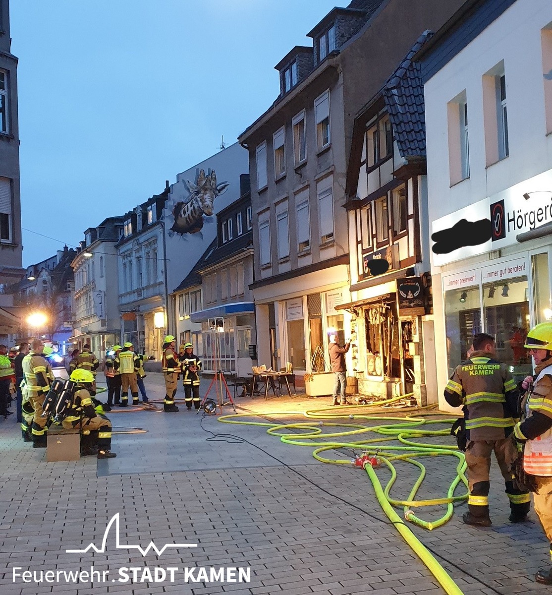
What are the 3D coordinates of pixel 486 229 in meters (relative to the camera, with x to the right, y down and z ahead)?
(3.95, -1.28, 13.64)

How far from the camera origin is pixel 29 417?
13.2 meters

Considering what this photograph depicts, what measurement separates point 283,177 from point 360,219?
650cm

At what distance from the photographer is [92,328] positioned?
6256 centimetres

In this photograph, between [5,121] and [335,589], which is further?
[5,121]

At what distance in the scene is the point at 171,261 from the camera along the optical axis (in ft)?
151

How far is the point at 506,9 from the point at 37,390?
412 inches

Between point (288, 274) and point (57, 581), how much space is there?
21661mm

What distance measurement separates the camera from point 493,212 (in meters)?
13.3

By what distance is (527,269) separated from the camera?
40.5ft

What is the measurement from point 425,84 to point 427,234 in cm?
341

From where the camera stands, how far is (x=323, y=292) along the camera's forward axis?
80.1ft

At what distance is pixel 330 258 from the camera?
23719 millimetres

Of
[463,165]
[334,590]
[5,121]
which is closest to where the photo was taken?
[334,590]

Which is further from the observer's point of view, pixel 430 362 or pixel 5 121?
pixel 5 121

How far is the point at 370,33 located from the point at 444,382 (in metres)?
12.6

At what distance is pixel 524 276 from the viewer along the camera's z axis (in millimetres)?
12484

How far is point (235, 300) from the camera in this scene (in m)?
34.5

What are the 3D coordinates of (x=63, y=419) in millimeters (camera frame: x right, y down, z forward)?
(-3297, 1892, 11250)

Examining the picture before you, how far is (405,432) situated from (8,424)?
10.0 meters

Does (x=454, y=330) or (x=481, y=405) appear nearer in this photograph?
(x=481, y=405)

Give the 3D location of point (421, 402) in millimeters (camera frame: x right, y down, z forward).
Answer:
(3435, 2476, 17156)

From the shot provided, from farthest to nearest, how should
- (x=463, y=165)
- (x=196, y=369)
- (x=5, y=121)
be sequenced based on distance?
1. (x=5, y=121)
2. (x=196, y=369)
3. (x=463, y=165)
